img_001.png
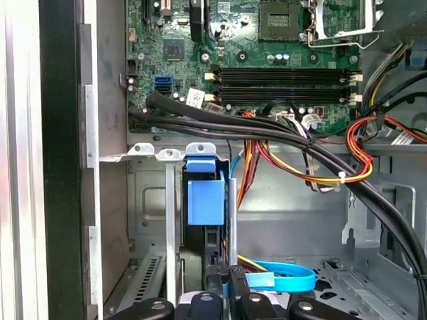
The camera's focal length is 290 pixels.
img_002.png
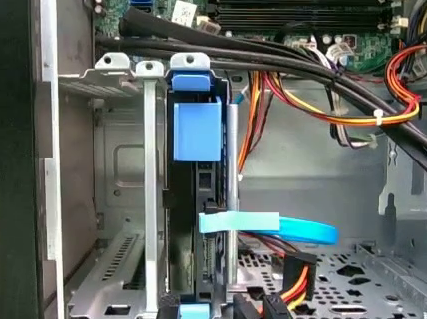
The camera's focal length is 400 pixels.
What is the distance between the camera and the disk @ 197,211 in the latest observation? 18.3 cm
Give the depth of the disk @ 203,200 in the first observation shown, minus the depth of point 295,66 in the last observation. -8.4 cm
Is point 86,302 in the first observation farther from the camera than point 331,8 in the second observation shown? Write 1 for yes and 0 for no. 0
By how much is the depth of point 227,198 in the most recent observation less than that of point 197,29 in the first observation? 5.8 cm
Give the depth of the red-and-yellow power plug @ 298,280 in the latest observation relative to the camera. 18.9 cm
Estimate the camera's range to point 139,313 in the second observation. 18.7 cm
